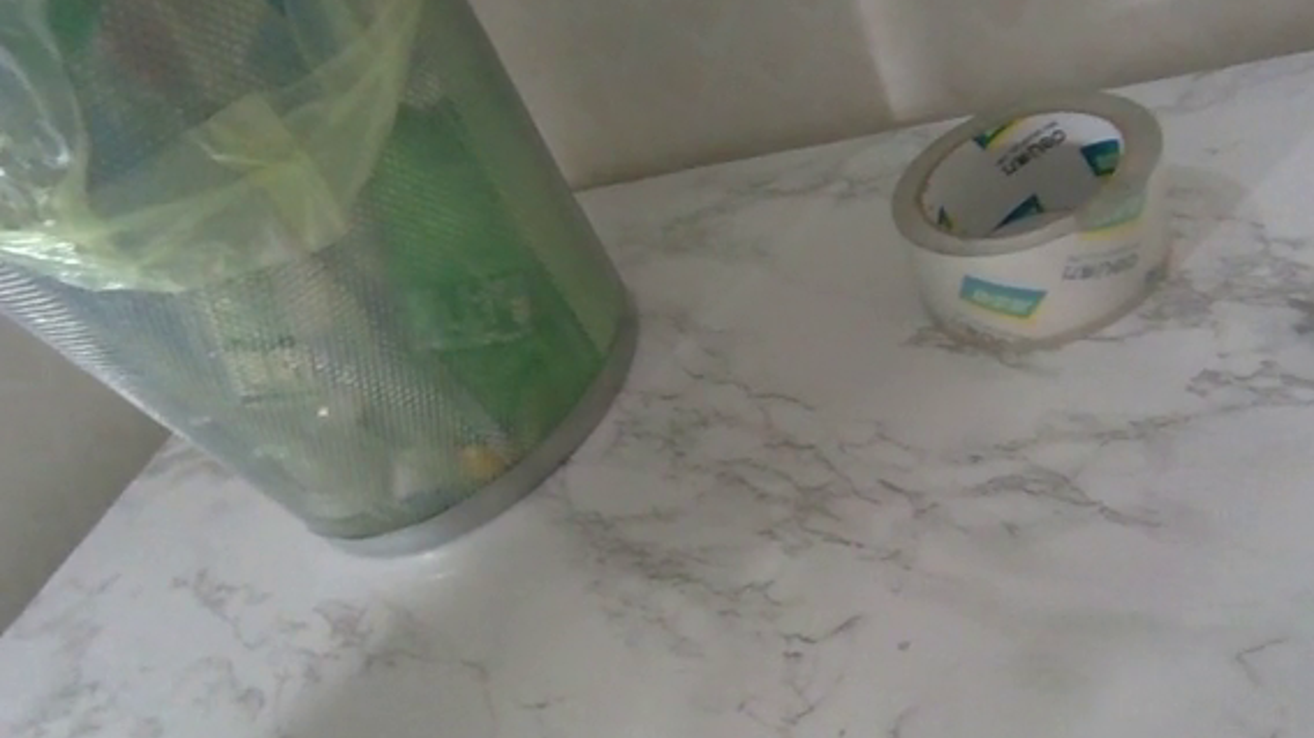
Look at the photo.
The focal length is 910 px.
width across the tape roll at 1072,163:
9.1 cm
the tape roll at 1072,163 depth estimate:
37.8 cm
